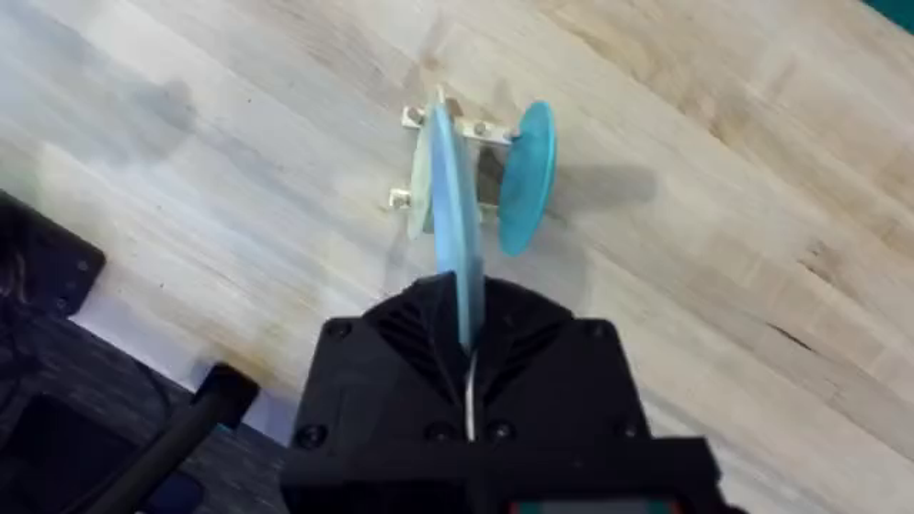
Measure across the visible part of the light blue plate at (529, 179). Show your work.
Physical size ≈ 10.9 cm
Edge pixels: (511, 255), (545, 103)
Size in the image = √((545 - 511)² + (255 - 103)²) = 156 px
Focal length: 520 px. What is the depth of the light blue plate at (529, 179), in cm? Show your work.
Depth = focal length × physical size / size in the image = 520 × 10.9 / 156 = 36.3 cm
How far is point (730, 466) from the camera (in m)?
0.497
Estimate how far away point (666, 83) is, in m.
0.443
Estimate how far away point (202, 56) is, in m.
0.436
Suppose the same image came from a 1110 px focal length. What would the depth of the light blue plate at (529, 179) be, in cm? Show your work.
Depth = focal length × physical size / size in the image = 1110 × 10.9 / 156 = 77.6 cm
